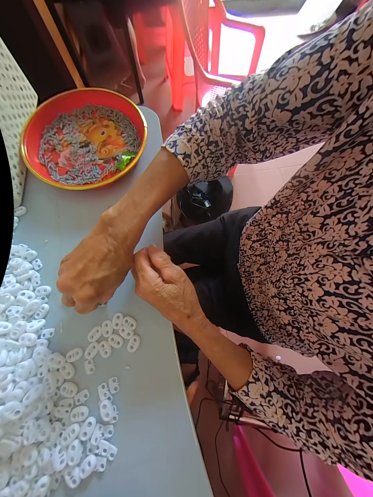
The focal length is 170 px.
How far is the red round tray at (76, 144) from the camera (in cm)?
32.1
